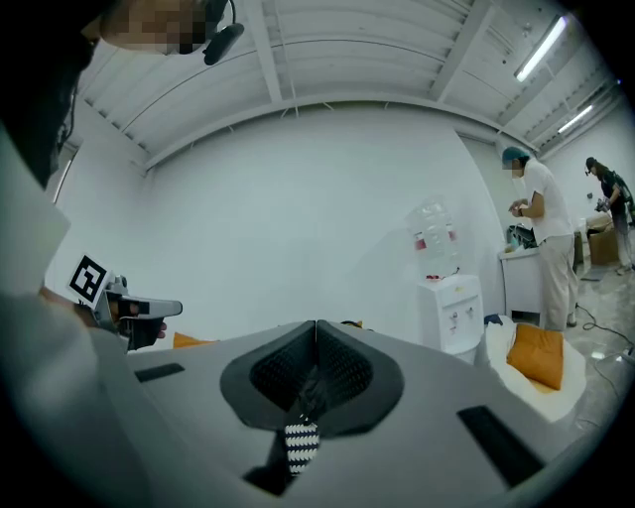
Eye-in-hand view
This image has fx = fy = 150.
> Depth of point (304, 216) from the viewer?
Point (304, 216) sits about 1096 mm away.
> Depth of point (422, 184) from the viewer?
Point (422, 184) sits about 1097 mm away.
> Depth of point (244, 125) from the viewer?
Point (244, 125) sits about 1306 mm away.
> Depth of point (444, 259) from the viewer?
Point (444, 259) sits about 682 mm away.
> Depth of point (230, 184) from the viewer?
Point (230, 184) sits about 1182 mm away.
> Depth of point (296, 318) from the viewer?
Point (296, 318) sits about 984 mm away.
